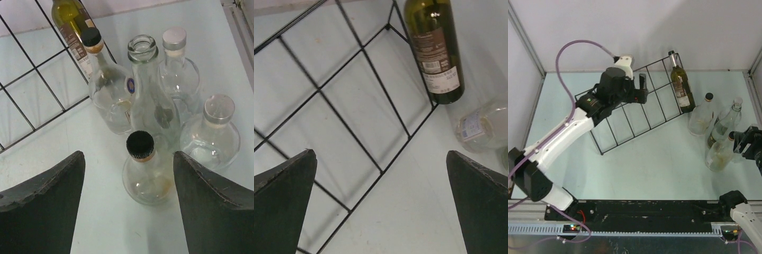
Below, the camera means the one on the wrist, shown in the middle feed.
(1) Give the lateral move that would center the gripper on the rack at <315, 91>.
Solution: Roughly 12.8 cm to the left for the rack at <315, 91>.
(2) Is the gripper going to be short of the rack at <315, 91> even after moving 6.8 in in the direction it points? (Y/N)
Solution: Y
